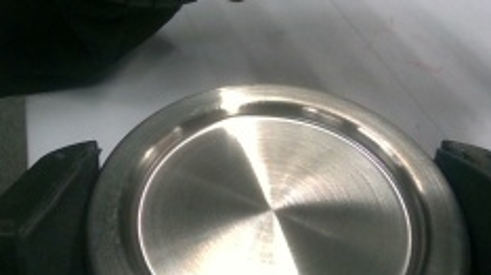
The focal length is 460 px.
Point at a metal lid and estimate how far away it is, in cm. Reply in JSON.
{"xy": [280, 255], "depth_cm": 7.5}
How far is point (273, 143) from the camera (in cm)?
8.7
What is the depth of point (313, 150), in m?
0.086
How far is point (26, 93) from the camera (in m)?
0.262
